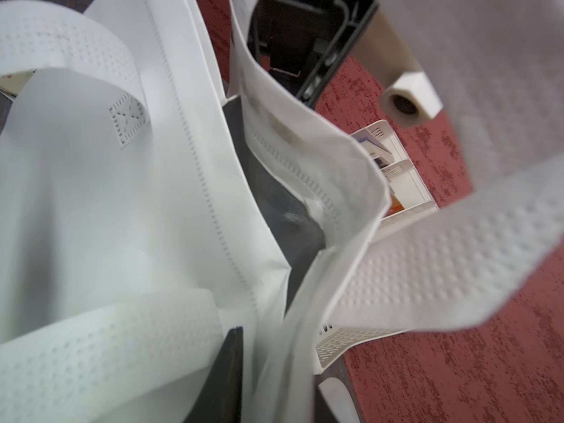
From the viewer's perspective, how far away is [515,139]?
0.055 m

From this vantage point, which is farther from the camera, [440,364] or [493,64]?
[440,364]

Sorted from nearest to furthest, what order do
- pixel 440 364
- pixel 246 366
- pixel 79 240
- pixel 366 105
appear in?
1. pixel 246 366
2. pixel 79 240
3. pixel 440 364
4. pixel 366 105

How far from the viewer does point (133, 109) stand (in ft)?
0.355

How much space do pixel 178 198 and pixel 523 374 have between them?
558 mm

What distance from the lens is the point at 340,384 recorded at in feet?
1.358

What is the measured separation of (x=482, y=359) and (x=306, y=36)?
542 millimetres

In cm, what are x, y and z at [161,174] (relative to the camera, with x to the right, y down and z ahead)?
(-5.7, -1.6, 10.5)

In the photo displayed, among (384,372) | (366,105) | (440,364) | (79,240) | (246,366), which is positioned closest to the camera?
(246,366)

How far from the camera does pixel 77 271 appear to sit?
0.107 metres

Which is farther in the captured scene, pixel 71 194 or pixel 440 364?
pixel 440 364

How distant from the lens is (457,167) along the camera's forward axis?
0.473 metres

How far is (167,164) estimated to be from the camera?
0.104m

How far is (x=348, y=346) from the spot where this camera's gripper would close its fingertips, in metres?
0.344

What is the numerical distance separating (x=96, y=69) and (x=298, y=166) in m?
0.084

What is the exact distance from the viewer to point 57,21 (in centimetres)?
7.2

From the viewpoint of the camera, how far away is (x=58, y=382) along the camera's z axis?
2.18 inches

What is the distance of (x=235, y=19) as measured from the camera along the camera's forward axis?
0.299 feet

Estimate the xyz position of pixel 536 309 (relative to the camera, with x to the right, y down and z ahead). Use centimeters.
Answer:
(37.8, 13.7, 40.2)

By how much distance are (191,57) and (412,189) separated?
497 mm

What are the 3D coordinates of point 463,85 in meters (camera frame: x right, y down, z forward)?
(0.043, -0.028, 0.061)

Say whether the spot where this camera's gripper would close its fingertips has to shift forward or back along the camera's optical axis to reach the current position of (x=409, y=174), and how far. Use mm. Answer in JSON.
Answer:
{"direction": "forward", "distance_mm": 408}

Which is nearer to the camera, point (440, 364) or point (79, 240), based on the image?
point (79, 240)

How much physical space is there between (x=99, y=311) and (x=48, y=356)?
0.014m

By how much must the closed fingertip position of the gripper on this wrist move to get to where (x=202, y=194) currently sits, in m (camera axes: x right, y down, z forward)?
(-0.025, -0.056, 0.004)

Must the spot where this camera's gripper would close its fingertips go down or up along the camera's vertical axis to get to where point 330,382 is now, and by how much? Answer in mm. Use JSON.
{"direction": "down", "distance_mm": 190}
